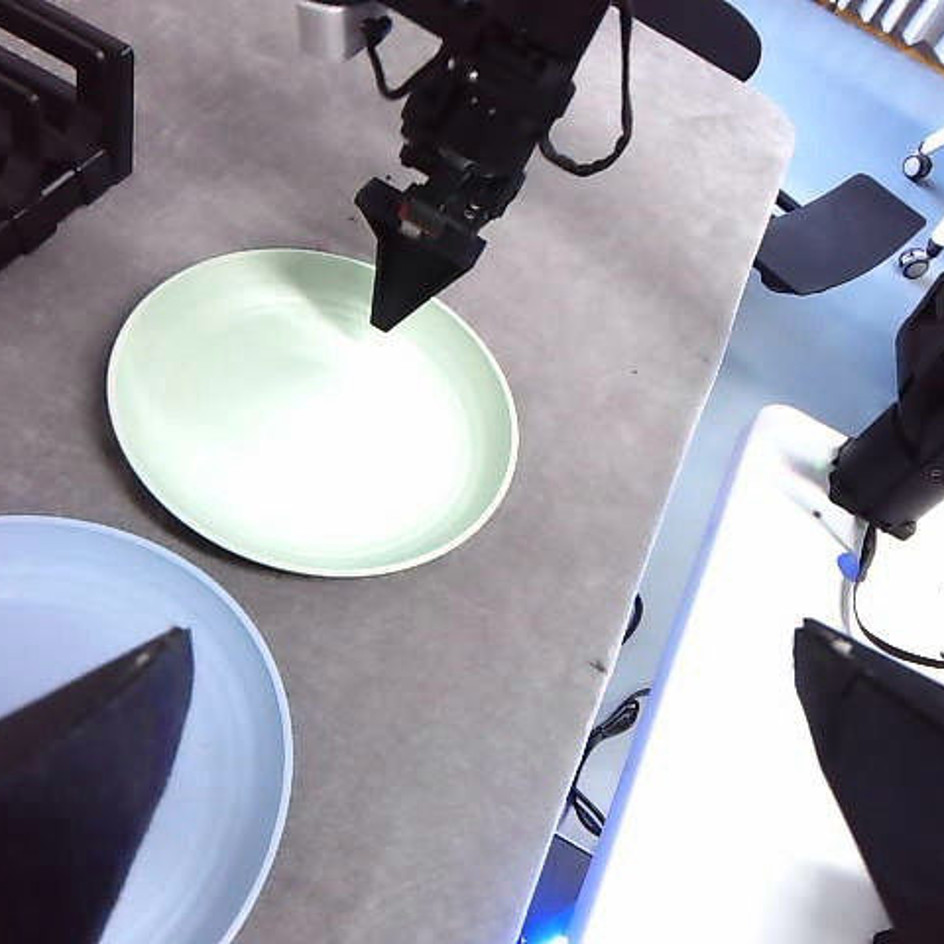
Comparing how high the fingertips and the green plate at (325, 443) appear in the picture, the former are lower.
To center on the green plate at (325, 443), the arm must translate left.
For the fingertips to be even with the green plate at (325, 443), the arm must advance 0.316 metres.
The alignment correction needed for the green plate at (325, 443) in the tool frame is 0.086 metres to the left and 0.073 metres down.
